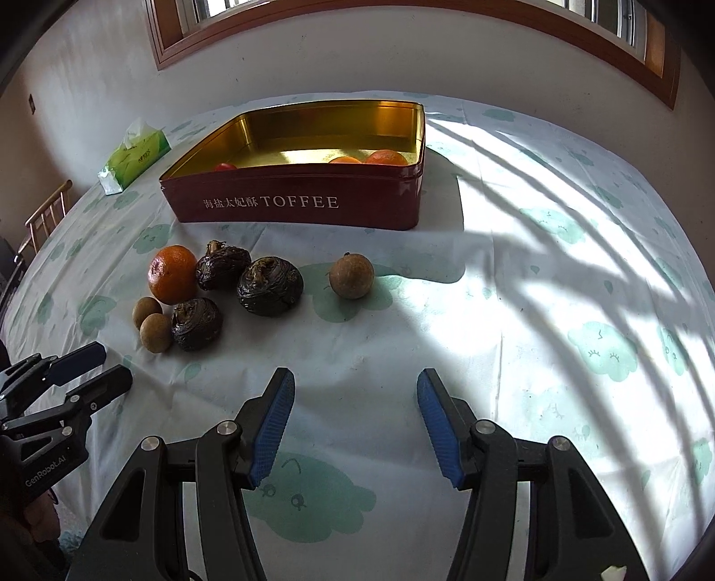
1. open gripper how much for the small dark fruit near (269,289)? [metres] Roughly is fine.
Around 0.04m, I'd say.
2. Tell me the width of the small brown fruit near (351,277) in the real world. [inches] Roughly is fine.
About 1in, judging by the image.
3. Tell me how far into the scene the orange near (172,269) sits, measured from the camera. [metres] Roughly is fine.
I'd estimate 0.15m.
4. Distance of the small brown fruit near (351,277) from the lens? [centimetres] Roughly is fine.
The camera is 15cm from the small brown fruit near (351,277).
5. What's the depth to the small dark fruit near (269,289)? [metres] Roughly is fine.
It's about 0.14m away.
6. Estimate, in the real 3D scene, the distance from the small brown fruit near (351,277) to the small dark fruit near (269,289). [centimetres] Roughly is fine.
4cm
